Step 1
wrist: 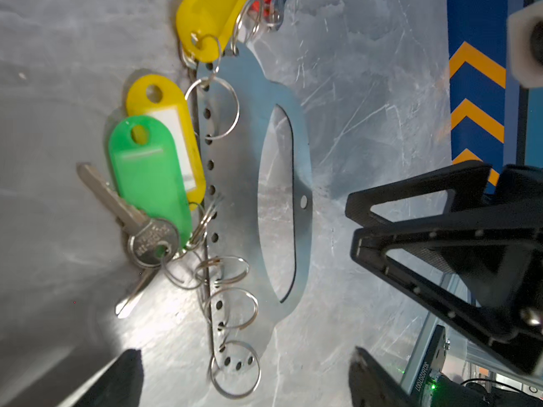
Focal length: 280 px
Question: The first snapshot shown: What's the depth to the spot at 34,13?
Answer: 7 centimeters

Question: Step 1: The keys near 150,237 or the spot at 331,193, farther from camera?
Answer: The spot at 331,193

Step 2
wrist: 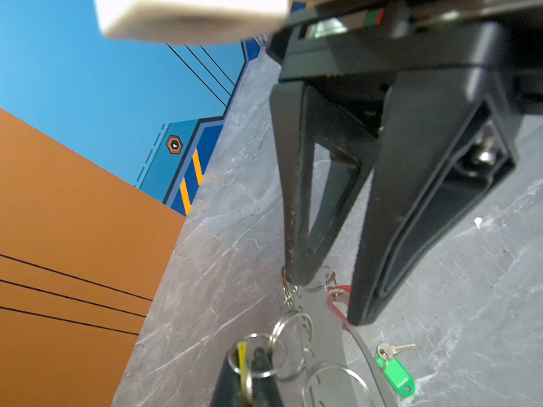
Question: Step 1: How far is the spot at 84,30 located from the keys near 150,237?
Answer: 7 centimeters

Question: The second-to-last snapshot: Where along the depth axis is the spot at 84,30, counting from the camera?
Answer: 8 centimeters

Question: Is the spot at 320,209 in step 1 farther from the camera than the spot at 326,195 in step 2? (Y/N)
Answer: Y

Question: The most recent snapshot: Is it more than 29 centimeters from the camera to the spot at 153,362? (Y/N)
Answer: Y

